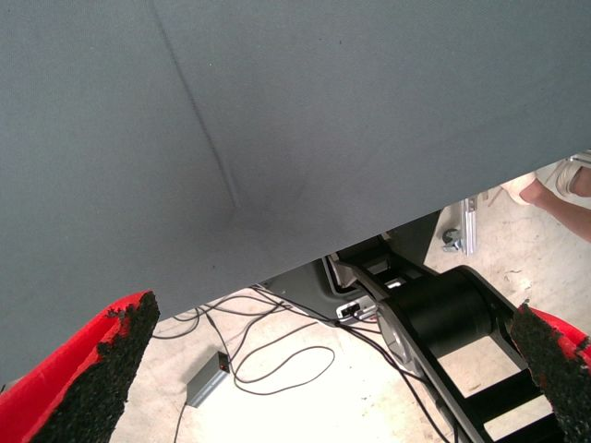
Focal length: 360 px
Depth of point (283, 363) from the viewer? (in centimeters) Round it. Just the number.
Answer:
160
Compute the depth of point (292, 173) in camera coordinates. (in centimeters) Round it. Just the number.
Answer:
26
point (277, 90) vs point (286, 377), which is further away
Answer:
point (286, 377)
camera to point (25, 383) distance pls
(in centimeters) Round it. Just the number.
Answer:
6
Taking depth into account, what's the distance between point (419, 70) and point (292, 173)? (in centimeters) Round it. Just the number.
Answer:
12
